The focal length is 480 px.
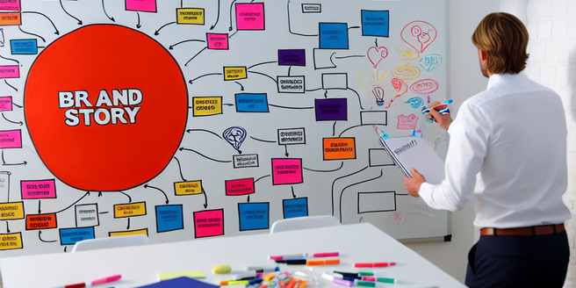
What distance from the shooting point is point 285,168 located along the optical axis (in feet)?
9.12

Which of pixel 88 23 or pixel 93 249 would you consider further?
pixel 88 23

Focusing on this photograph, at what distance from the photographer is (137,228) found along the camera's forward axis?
8.69ft

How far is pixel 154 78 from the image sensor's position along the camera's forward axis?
8.48 ft

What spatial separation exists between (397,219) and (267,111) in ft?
3.42

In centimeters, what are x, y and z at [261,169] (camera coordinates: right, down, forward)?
(-15, 15, 276)

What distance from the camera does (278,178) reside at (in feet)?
9.11

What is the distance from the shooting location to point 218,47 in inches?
104

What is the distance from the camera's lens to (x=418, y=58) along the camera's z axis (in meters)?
2.86

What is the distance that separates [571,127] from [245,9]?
5.80 ft

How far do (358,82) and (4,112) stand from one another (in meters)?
1.92

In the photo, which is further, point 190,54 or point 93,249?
point 190,54

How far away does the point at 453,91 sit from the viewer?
2932 mm

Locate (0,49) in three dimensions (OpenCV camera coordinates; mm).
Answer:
(-1471, -483, 2439)

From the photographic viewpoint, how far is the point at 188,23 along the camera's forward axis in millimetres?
2596

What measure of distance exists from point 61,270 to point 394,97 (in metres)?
2.00

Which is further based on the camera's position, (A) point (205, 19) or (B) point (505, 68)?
(A) point (205, 19)

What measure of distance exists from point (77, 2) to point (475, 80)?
2312mm

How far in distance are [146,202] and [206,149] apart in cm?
44

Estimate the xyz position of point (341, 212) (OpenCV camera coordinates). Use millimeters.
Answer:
(319, 409, 2863)

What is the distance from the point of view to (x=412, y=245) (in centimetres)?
301
